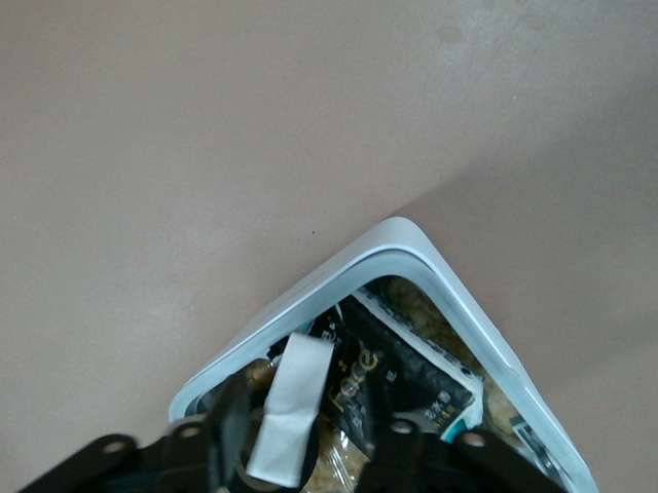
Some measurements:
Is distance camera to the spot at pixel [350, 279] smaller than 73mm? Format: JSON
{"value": false}
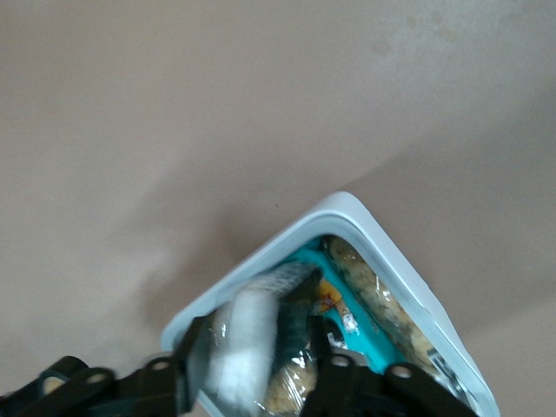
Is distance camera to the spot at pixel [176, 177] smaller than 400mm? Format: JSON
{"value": true}
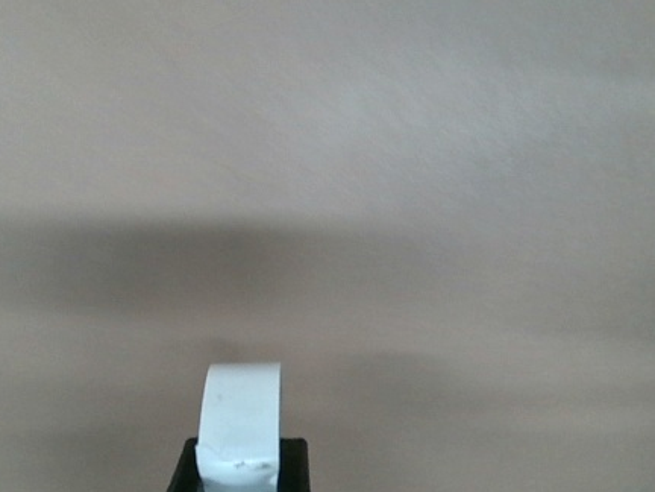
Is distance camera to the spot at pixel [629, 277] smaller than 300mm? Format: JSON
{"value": true}
